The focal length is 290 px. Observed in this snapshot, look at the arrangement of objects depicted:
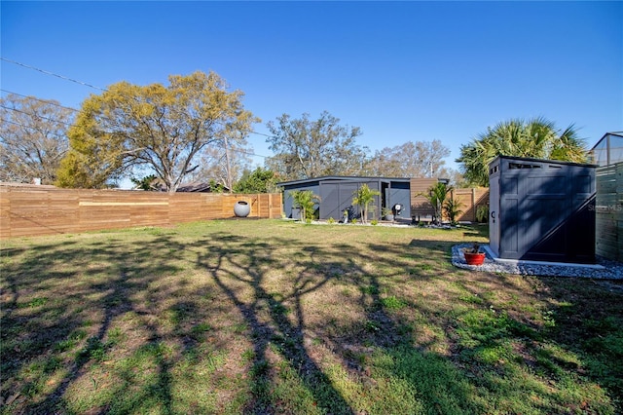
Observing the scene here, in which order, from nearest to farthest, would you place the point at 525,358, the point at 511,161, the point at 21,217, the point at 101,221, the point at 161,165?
the point at 525,358, the point at 511,161, the point at 21,217, the point at 101,221, the point at 161,165

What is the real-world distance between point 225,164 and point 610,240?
35861mm

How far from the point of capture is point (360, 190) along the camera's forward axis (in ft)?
46.3

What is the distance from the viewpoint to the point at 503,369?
2141mm

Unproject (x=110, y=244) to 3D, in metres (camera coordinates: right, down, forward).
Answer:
(-5.56, 1.01, 7.99)

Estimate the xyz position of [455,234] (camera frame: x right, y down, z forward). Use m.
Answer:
(4.90, 0.91, 9.85)

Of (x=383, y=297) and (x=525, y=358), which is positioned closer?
(x=525, y=358)

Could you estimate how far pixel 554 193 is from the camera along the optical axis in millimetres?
5273

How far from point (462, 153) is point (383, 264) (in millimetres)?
7934

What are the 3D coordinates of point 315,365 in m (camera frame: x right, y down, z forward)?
(0.03, 1.23, 2.24)

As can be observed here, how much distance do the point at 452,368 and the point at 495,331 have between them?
92 cm

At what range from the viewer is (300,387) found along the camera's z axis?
197cm

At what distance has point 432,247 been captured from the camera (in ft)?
23.5

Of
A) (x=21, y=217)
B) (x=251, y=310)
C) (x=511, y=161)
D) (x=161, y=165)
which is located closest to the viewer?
(x=251, y=310)

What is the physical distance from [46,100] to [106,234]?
23.2 m

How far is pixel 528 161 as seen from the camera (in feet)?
17.7

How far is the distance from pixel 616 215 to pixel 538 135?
185 inches

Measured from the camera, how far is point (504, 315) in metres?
3.13

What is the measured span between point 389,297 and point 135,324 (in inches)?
114

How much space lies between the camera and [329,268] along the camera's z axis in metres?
5.25

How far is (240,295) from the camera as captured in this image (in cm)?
385

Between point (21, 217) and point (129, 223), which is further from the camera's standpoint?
point (129, 223)

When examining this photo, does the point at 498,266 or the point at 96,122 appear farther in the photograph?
the point at 96,122
